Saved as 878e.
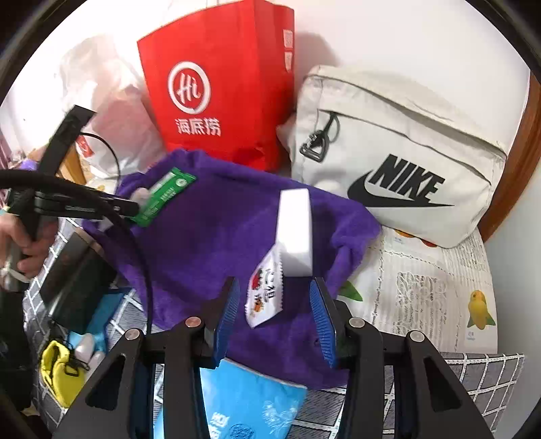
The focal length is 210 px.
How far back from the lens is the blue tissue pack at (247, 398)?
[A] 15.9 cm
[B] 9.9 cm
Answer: B
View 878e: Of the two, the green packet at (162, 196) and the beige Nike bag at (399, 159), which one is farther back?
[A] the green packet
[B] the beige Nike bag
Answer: A
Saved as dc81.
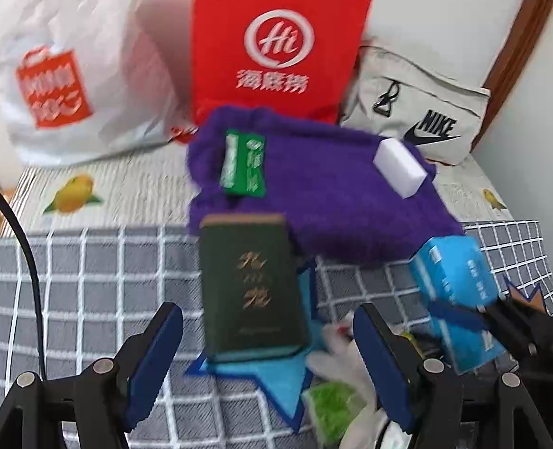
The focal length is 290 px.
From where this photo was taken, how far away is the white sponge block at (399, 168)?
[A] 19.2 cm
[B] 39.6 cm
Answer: B
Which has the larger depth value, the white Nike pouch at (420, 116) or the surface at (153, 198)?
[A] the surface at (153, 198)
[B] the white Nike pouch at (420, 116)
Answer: B
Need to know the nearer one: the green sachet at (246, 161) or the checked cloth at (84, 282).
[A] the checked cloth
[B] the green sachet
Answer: A
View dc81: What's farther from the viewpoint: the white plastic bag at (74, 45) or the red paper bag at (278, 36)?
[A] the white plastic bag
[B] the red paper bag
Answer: B
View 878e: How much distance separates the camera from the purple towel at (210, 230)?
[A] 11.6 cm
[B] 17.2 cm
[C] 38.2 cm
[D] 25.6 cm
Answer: D
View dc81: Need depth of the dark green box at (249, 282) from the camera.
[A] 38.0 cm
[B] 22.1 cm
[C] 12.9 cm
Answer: B
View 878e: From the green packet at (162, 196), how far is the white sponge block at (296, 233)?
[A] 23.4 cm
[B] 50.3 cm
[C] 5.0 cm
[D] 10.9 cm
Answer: A
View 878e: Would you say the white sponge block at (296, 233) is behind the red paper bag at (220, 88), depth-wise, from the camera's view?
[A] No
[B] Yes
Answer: A
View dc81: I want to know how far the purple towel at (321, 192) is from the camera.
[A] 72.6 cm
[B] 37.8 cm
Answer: B
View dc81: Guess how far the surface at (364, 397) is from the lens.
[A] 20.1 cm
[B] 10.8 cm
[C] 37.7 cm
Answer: A
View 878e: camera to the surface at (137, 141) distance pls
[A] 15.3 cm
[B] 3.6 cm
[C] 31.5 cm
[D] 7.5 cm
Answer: C
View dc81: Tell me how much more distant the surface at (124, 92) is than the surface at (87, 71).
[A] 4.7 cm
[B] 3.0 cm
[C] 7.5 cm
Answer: A
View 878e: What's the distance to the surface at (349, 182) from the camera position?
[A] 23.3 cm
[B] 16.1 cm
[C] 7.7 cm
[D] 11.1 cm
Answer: A
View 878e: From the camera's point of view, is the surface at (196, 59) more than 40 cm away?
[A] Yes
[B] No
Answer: B
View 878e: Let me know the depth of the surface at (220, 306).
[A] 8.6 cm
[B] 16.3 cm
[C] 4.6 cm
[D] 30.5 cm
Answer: A
